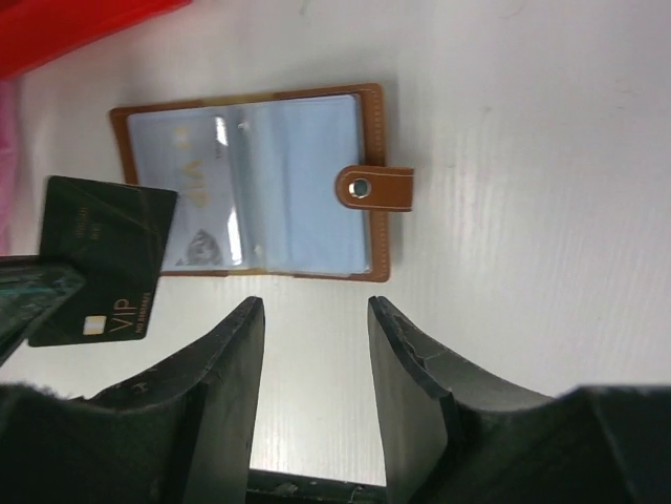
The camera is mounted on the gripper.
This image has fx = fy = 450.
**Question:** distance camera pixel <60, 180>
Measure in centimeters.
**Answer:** roughly 17.9cm

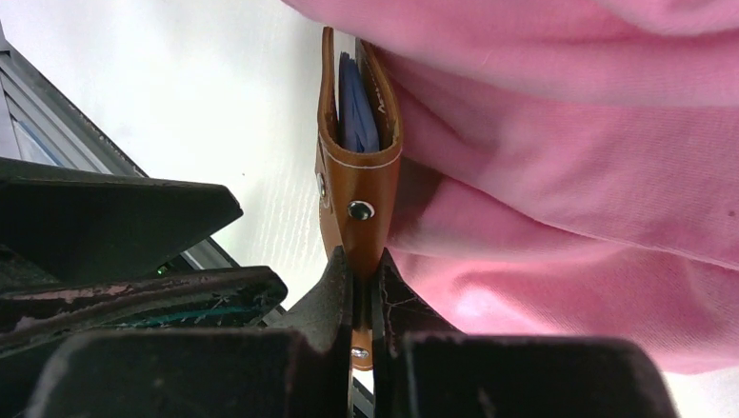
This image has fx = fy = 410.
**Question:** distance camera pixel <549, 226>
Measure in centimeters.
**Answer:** roughly 12.9cm

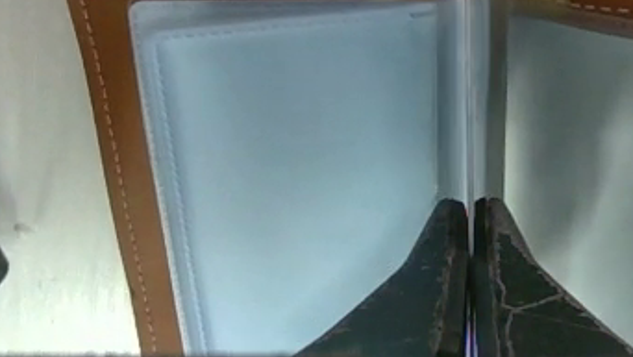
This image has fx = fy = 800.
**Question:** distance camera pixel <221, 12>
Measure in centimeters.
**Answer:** roughly 16.2cm

